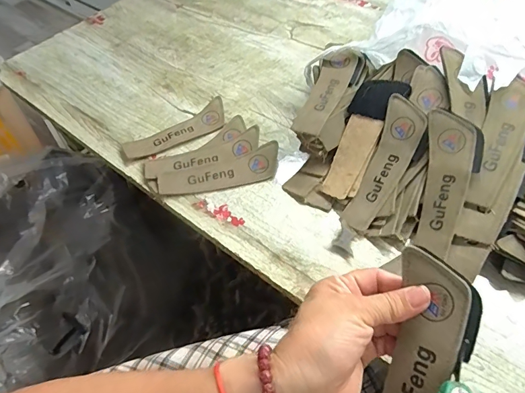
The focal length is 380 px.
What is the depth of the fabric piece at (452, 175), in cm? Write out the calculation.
Endpoints: (457, 116), (439, 258)
Actual span ≈ 14.5 cm
Span in the image = sqrt((457 - 439)^2 + (258 - 116)^2) = 143 px
Depth = focal length * actual span / span in the image = 380 * 14.5 / 143 = 38.5 cm
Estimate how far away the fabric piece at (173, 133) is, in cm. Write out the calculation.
Endpoints: (125, 158), (224, 108)
Actual span ≈ 15.3 cm
Span in the image = sqrt((224 - 125)^2 + (158 - 108)^2) = 111 px
Depth = focal length * actual span / span in the image = 380 * 15.3 / 111 = 52.4 cm
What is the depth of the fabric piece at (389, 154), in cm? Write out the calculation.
Endpoints: (411, 103), (358, 231)
Actual span ≈ 15.3 cm
Span in the image = sqrt((411 - 358)^2 + (231 - 103)^2) = 139 px
Depth = focal length * actual span / span in the image = 380 * 15.3 / 139 = 41.8 cm
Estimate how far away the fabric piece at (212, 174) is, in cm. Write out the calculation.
Endpoints: (158, 193), (277, 158)
Actual span ≈ 15.5 cm
Span in the image = sqrt((277 - 158)^2 + (193 - 158)^2) = 124 px
Depth = focal length * actual span / span in the image = 380 * 15.5 / 124 = 47.5 cm
